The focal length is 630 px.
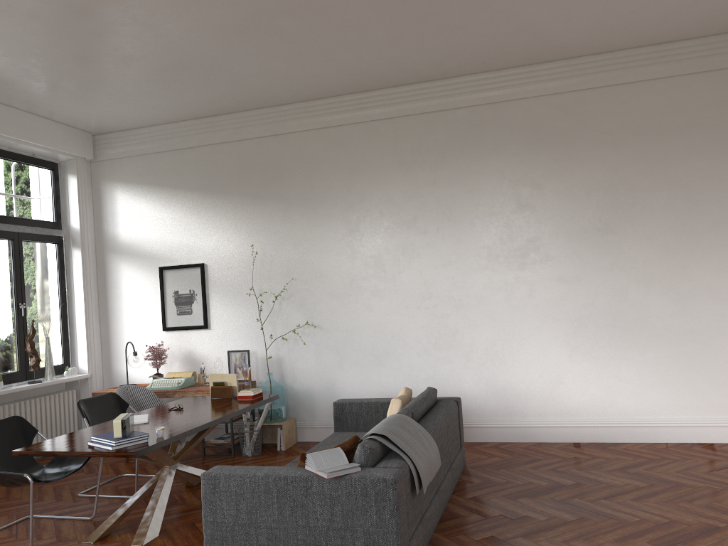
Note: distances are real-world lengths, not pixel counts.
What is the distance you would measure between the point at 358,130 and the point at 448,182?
1224 mm

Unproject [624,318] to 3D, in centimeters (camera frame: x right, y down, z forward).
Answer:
(266, 32, 644)

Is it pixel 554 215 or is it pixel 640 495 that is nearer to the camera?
pixel 640 495

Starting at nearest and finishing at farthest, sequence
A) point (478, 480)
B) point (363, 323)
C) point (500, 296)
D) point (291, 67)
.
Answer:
point (478, 480) < point (291, 67) < point (500, 296) < point (363, 323)

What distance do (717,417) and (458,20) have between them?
4537mm

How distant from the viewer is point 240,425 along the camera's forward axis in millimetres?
7666

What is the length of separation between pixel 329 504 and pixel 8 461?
2899 mm

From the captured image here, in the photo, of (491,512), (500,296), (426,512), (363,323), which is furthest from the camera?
(363,323)

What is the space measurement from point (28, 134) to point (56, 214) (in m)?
1.19

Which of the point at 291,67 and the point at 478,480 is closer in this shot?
the point at 478,480

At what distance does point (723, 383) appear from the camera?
6186mm

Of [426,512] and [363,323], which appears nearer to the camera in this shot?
[426,512]

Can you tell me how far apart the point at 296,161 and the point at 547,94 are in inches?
115

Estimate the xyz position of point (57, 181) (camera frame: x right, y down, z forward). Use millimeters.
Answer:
(-3918, -1346, 8069)

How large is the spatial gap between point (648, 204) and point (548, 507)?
11.0 ft

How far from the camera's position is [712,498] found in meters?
4.65

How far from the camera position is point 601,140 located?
6498 millimetres

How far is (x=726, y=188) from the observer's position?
6.17 meters

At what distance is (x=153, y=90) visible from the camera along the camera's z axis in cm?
673

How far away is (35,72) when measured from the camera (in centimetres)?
601

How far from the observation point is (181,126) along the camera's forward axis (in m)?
7.88

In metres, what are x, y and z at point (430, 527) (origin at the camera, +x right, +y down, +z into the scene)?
(0.45, 1.62, 4.26)

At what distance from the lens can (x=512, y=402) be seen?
6.76 m
